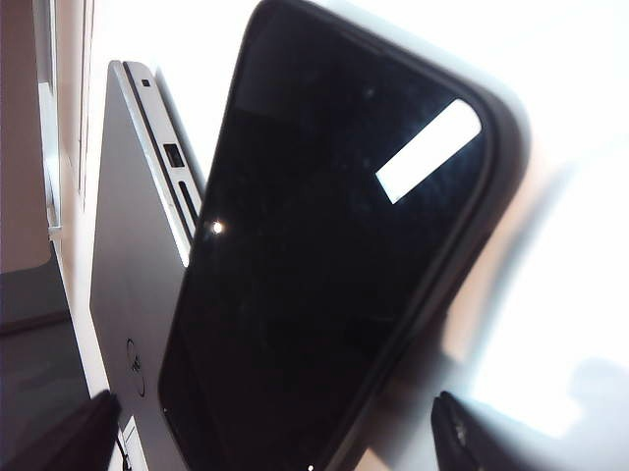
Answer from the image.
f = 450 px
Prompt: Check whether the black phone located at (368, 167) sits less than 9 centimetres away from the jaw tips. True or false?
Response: True

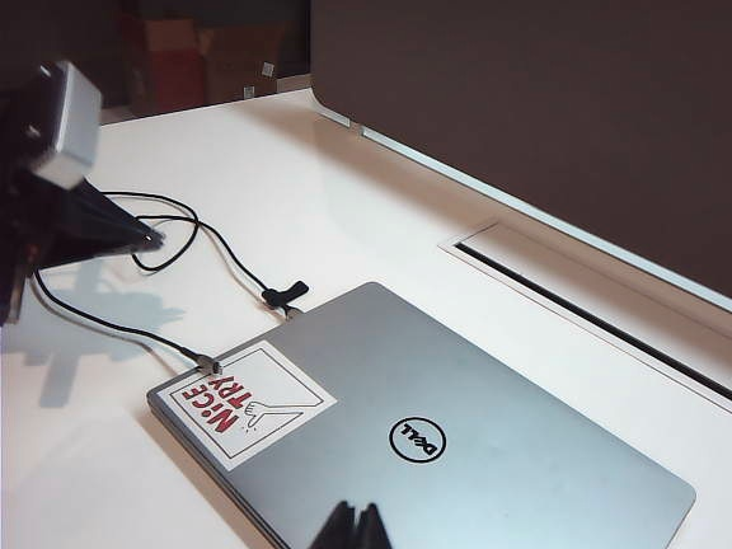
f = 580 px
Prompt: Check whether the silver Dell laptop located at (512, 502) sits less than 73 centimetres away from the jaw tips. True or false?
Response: True

